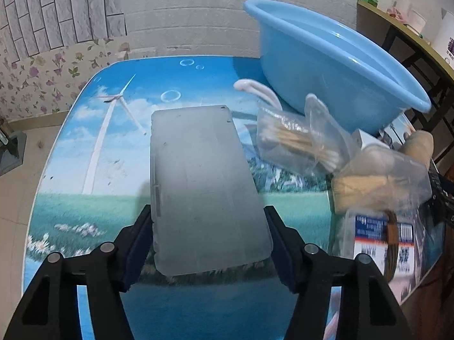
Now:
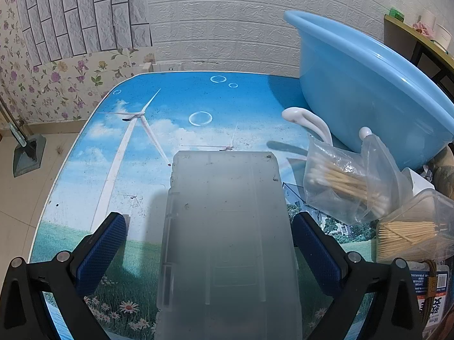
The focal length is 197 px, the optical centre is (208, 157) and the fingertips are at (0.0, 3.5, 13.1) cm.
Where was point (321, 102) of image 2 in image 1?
[278, 78]
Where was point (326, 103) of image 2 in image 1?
[282, 79]
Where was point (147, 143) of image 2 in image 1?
[126, 119]
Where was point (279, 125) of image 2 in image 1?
[239, 98]
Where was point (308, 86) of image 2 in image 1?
[266, 64]
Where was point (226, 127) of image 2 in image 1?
[192, 101]
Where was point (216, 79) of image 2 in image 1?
[185, 62]
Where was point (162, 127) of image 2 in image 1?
[138, 105]
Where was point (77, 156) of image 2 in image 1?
[66, 135]
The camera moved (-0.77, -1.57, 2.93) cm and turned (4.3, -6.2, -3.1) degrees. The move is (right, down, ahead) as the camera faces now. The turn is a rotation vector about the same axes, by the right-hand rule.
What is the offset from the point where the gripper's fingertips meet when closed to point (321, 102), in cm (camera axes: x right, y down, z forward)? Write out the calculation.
Same point in image 1: (278, 78)
Lens distortion: too large to triangulate
Depth ~ 15.2 cm
Right of the camera ~ 10.3 cm
Down from the camera ~ -5.0 cm
From the fingertips = (right, down, depth) - fingertips = (10.3, -5.0, 15.2) - (0.0, 3.5, 13.1) = (10.3, -8.5, 2.1) cm
Between the fingers? no
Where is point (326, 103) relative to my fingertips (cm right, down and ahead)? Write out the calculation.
Same point in image 1: (282, 79)
Lens distortion: too large to triangulate
Depth ~ 14.5 cm
Right of the camera ~ 10.4 cm
Down from the camera ~ -4.7 cm
From the fingertips = (right, down, depth) - fingertips = (10.4, -4.7, 14.5) - (0.0, 3.5, 13.1) = (10.4, -8.2, 1.4) cm
Between the fingers? no
